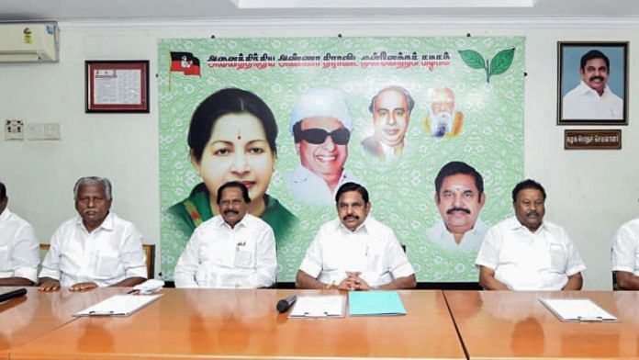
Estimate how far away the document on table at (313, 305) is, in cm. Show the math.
Opposite edges: (292, 306), (345, 305)
Actual size parallel to the image plane ≈ 21.9 cm
Apparent size = √((345 − 292)² + (306 − 305)²) = 53 px
Focal length ≈ 510 px
Depth = focal length × actual size / apparent size = 510 × 21.9 / 53 = 210.7 cm
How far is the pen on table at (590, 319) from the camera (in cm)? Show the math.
Opposite edges: (576, 319), (603, 319)
Actual size parallel to the image plane ≈ 10.0 cm
Apparent size = 603 − 576 = 27 px
Depth = focal length × actual size / apparent size = 510 × 10.0 / 27 = 188.9 cm
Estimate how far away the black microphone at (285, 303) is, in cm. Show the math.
Opposite edges: (275, 307), (296, 299)
Actual size parallel to the image plane ≈ 9.0 cm
Apparent size = √((296 − 275)² + (307 − 299)²) = 22 px
Depth = focal length × actual size / apparent size = 510 × 9.0 / 22 = 208.6 cm
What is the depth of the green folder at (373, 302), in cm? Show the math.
Opposite edges: (348, 304), (403, 303)
Actual size parallel to the image plane ≈ 23.2 cm
Apparent size = √((403 − 348)² + (304 − 303)²) = 55 px
Depth = focal length × actual size / apparent size = 510 × 23.2 / 55 = 215.1 cm
